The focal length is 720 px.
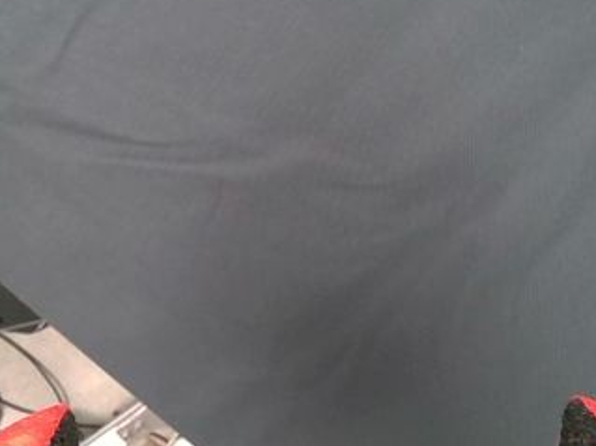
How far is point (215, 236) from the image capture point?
0.276 m

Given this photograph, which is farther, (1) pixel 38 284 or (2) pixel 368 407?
(2) pixel 368 407

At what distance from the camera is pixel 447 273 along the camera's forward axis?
28.5cm

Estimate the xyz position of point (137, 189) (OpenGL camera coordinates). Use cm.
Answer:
(-6.0, 1.2, -26.9)

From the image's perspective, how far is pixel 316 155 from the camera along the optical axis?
0.268 metres

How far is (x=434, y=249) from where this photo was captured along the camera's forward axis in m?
0.282

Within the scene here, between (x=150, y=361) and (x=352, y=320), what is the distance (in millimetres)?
84

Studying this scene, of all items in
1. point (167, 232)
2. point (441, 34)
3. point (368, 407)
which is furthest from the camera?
point (368, 407)

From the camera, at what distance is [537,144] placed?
0.270 m

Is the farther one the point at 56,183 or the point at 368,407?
the point at 368,407

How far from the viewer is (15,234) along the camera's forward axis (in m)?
0.272

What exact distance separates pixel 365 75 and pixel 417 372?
4.86 inches

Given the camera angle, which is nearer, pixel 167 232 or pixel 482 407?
pixel 167 232

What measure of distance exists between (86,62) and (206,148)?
5.2cm

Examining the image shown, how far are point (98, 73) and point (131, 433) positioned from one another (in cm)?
106.8

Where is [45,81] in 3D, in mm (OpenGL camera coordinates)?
(-90, 50, -253)

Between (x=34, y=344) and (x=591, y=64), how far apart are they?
1238 millimetres

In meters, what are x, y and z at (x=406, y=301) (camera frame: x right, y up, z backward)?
(0.043, -0.031, -0.289)

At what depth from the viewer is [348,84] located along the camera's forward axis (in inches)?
10.21

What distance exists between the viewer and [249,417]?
0.993 ft

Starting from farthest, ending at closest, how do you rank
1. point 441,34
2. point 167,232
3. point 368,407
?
point 368,407
point 167,232
point 441,34

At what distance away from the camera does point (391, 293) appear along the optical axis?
0.942 feet

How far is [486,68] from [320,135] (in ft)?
0.206
